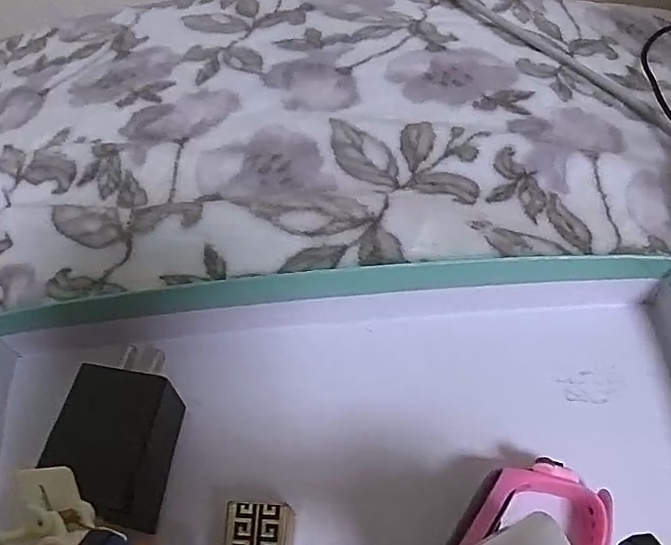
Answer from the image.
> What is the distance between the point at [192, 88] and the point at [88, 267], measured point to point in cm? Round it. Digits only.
13
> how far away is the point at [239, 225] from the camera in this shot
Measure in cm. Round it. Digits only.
25
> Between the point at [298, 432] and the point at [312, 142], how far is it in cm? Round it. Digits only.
15
